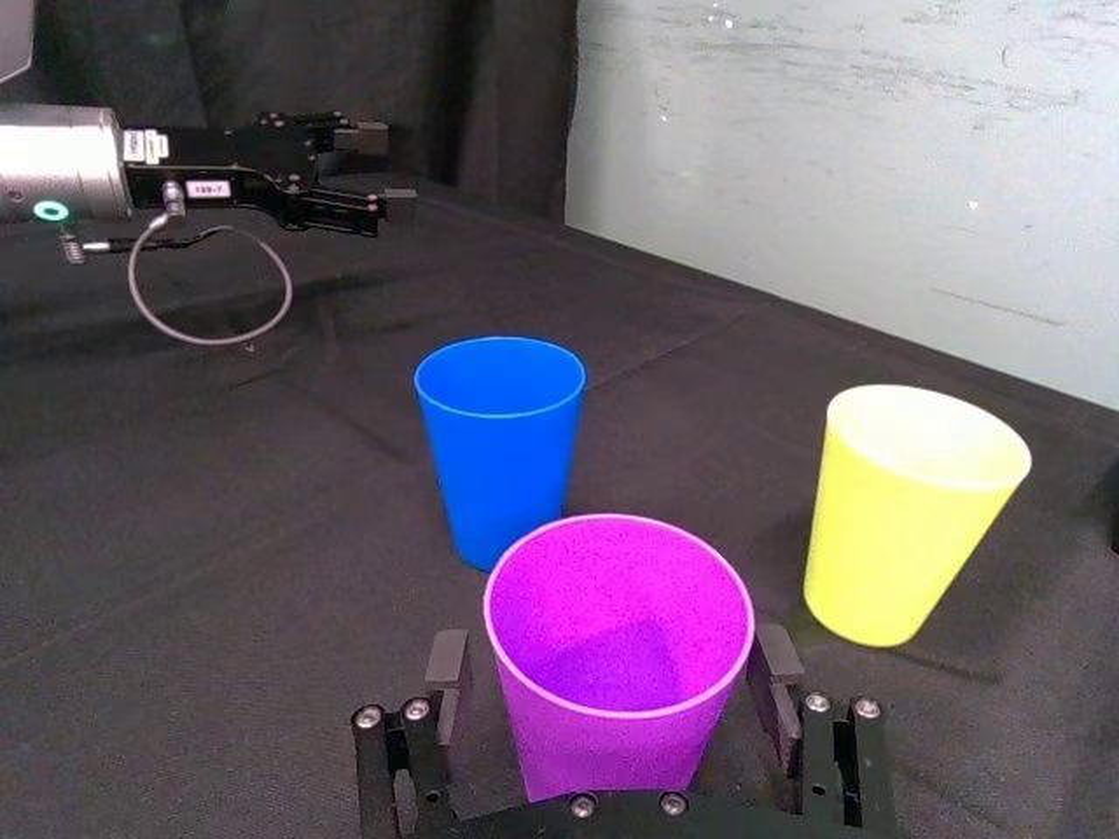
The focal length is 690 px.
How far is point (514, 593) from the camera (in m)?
0.180
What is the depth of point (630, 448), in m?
0.366
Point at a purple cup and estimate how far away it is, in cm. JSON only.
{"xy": [619, 619], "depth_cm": 20.6}
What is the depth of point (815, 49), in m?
0.715
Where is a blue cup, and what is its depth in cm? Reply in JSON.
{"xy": [499, 397], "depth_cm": 29.4}
